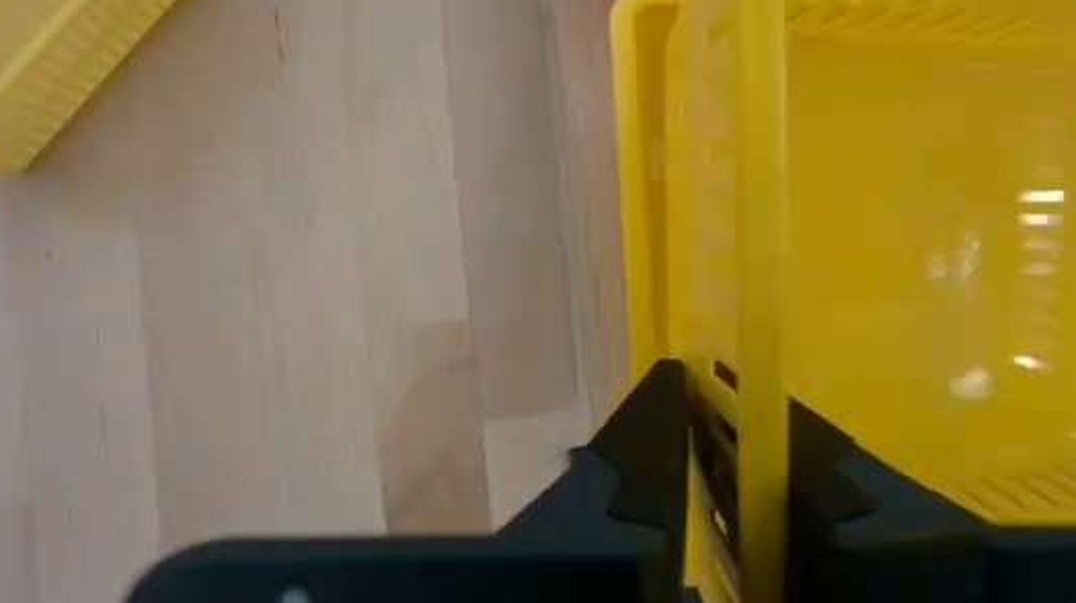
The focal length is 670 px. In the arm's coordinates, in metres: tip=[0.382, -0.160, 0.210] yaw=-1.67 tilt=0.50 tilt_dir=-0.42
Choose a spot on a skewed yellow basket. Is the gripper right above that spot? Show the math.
Skewed yellow basket: at (68, 44)
Spot straight below the gripper: (583, 377)
Gap right in the image ≈ -0.205 m
Gap up in the image ≈ 0.129 m
Image right, in the arm's axes = (cos(yaw), sin(yaw)) = (cos(-1.67), sin(-1.67)) = (-0.099, -0.995)
Image up, in the arm's axes = (-sin(yaw), cos(yaw)) = (0.995, -0.099)
Move = gap right · image right + gap up · image up = -0.205 · (-0.099, -0.995) + 0.129 · (0.995, -0.099) = (0.149, 0.191) m
Target = tip + move = (0.382, -0.160) + (0.149, 0.191) = (0.531, 0.031) m
Length of the move = √(0.149² + 0.191²) = 0.242 m
Lined up (within 0.02 m)? 0.242 ≥ 0.02, so no
